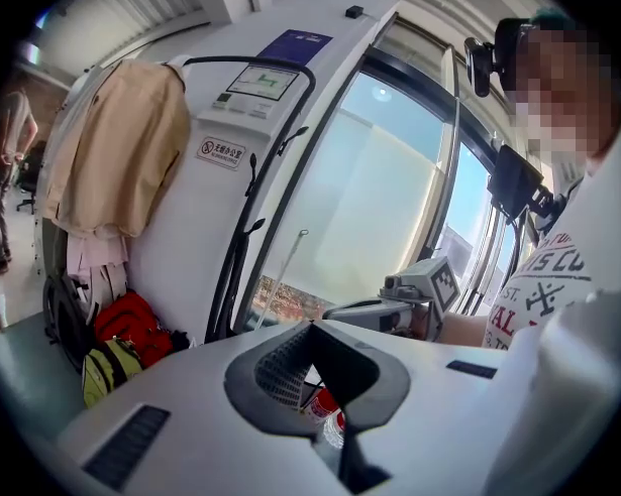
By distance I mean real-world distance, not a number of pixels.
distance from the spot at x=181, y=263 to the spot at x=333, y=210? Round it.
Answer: about 91 centimetres
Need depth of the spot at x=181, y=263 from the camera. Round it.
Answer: about 62 centimetres
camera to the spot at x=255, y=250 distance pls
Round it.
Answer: about 77 centimetres
